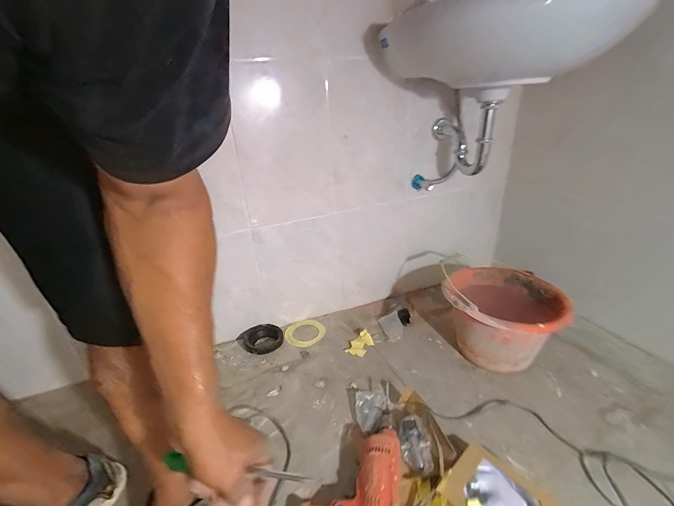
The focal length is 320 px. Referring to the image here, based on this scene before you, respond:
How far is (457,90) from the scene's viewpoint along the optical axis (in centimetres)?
85.7

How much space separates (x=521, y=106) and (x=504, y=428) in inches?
32.23

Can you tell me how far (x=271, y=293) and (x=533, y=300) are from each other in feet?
2.467

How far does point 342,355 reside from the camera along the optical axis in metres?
0.919

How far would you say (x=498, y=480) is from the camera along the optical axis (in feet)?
1.883

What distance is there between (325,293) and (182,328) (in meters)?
0.765

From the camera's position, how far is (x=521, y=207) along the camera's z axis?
1.138 m

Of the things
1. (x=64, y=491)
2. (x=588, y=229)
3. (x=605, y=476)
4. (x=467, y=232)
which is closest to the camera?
(x=64, y=491)

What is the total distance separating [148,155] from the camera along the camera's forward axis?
0.722 ft

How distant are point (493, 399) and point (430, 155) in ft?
2.329

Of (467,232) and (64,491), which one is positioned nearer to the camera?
(64,491)

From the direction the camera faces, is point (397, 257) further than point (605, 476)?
Yes

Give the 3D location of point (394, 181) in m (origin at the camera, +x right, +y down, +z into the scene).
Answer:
(0.181, -0.225, 1.015)

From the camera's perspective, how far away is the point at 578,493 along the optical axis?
0.576 meters

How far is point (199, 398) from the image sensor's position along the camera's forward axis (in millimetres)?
324

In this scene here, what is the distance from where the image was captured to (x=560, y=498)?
56.9 cm

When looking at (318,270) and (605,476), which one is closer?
(605,476)

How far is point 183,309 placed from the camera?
0.315m

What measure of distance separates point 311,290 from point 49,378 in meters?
0.713

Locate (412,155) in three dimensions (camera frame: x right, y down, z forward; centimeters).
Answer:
(23.7, -30.6, 101.0)

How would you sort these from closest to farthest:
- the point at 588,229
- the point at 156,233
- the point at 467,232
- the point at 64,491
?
the point at 156,233 < the point at 64,491 < the point at 588,229 < the point at 467,232

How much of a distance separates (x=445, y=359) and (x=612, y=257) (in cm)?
62.9

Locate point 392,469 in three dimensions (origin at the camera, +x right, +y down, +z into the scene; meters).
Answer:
(0.100, 0.389, 0.580)
